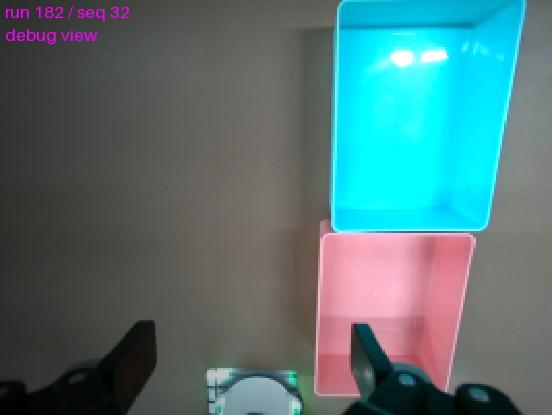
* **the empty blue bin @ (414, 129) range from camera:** 56.8 centimetres.
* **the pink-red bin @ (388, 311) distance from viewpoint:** 66.8 centimetres.
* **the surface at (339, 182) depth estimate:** 59.8 centimetres.
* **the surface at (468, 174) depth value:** 54.4 centimetres.
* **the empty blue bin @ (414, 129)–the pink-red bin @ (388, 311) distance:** 35.7 centimetres.
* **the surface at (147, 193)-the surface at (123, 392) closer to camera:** The surface at (123, 392).
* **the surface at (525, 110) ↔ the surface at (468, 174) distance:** 15.0 centimetres.
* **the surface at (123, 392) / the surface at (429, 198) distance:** 59.0 centimetres.
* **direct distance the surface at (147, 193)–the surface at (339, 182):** 34.9 centimetres.
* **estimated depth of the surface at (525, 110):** 55.4 centimetres.
